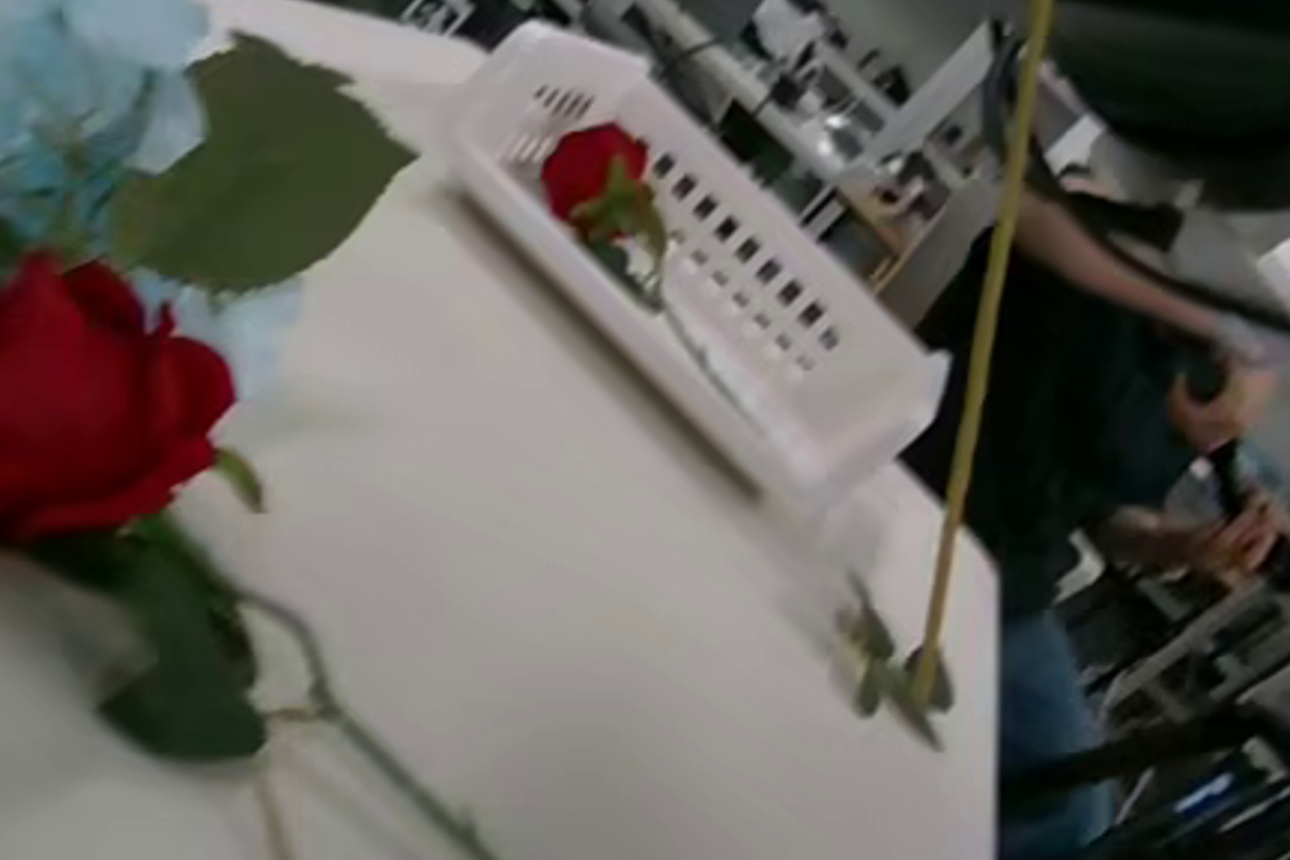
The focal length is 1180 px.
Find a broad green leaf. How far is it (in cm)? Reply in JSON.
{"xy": [282, 162], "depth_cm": 39.7}
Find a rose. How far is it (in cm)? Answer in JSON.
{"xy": [49, 401], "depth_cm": 29.1}
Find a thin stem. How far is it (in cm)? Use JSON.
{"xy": [321, 694], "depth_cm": 37.1}
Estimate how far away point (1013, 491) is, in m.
1.541
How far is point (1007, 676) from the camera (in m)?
1.581
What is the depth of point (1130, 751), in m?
1.360
